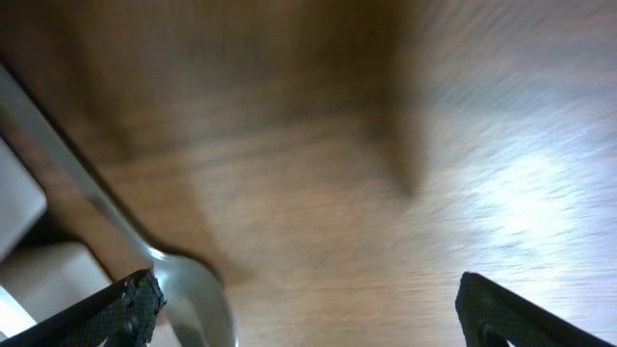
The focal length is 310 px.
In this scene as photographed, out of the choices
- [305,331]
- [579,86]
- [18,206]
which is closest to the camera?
[579,86]

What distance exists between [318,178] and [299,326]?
3.71 inches

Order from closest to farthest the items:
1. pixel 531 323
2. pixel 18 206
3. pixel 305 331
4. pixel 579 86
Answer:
pixel 531 323, pixel 579 86, pixel 18 206, pixel 305 331

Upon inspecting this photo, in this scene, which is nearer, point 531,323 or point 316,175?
point 531,323

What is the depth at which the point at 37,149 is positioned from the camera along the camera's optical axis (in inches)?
5.13

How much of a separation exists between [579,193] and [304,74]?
0.325 ft

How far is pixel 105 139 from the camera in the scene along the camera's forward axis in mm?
124

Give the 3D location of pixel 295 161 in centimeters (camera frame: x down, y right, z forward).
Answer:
(-0.4, -0.4, 11.5)

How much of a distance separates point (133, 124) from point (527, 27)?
0.429 ft

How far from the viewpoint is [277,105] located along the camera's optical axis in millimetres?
105

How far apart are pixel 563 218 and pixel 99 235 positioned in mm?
198

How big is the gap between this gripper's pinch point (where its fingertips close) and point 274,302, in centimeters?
7.3

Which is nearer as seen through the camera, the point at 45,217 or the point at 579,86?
the point at 579,86

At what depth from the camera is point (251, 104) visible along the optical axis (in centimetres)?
10.6

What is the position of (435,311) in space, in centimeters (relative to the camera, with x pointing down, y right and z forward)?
(6.5, 6.0, 14.4)

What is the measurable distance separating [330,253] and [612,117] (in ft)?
0.341

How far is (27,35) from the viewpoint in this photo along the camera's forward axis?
10.6 cm

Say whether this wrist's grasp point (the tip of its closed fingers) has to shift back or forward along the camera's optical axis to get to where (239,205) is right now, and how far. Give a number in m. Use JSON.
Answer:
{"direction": "forward", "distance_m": 0.035}

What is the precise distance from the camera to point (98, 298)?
7.3cm

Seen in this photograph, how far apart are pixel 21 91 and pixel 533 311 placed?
0.175 meters

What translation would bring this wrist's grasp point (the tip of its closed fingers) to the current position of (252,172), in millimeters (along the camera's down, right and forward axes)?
(-35, -20, 25)

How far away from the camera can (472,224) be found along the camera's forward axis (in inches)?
4.57

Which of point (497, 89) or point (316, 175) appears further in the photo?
point (316, 175)

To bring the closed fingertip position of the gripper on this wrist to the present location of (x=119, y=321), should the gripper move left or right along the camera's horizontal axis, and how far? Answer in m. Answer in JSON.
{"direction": "left", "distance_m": 0.045}

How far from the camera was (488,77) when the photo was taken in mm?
90

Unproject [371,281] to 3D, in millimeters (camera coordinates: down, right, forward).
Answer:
(49, 30, 140)

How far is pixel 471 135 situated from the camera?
99 millimetres
